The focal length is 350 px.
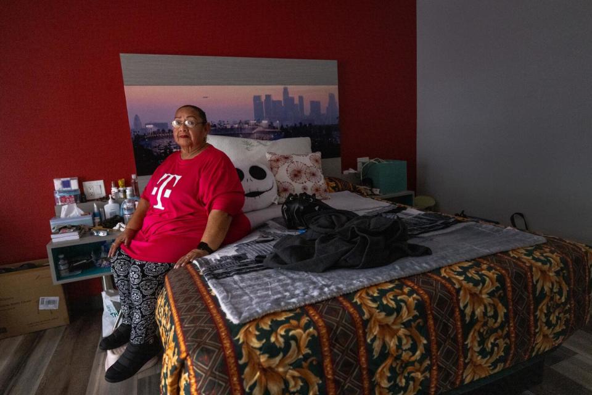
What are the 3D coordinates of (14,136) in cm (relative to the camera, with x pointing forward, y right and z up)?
(237, -189, 41)

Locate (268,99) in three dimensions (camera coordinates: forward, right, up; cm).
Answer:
(306, -24, 85)

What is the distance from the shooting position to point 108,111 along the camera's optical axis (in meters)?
2.58

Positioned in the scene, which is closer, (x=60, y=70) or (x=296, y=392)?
(x=296, y=392)

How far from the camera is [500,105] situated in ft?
9.98

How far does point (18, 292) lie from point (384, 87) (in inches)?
139

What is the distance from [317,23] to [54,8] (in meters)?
2.03

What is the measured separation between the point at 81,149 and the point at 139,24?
3.29 ft

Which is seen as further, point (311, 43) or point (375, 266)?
point (311, 43)

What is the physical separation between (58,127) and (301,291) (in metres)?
2.27

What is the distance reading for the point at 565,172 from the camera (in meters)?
2.66

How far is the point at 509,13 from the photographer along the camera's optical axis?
288cm

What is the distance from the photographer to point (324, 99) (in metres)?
3.28

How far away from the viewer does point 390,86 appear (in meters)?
3.70

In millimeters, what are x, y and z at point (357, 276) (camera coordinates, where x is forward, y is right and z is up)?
(1243, 219, -277)

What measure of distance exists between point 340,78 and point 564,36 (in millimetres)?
1731

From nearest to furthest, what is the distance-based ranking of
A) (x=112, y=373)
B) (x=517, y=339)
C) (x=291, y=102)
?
(x=517, y=339) < (x=112, y=373) < (x=291, y=102)

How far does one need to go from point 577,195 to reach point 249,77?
2688 millimetres

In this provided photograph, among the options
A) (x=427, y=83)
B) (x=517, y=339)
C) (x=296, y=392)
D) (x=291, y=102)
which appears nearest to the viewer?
(x=296, y=392)

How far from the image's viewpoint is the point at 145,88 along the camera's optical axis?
8.61ft

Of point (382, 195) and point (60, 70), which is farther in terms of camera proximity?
point (382, 195)

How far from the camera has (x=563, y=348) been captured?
1.86 m

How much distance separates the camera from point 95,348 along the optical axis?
212cm
